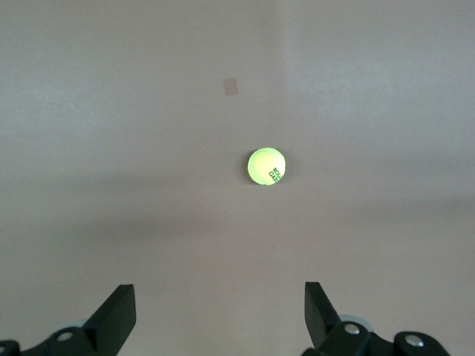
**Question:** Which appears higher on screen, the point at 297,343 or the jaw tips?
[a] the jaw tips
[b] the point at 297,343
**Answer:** a

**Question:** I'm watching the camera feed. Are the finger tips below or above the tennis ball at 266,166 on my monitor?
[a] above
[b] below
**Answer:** b

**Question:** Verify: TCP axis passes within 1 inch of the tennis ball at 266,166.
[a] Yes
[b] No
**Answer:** b

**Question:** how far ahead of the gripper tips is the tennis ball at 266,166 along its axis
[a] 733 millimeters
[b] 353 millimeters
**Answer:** b

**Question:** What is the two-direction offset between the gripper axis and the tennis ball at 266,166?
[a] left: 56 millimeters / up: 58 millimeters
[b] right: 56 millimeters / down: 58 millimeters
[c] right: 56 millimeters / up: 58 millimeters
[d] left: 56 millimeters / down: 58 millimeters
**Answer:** c

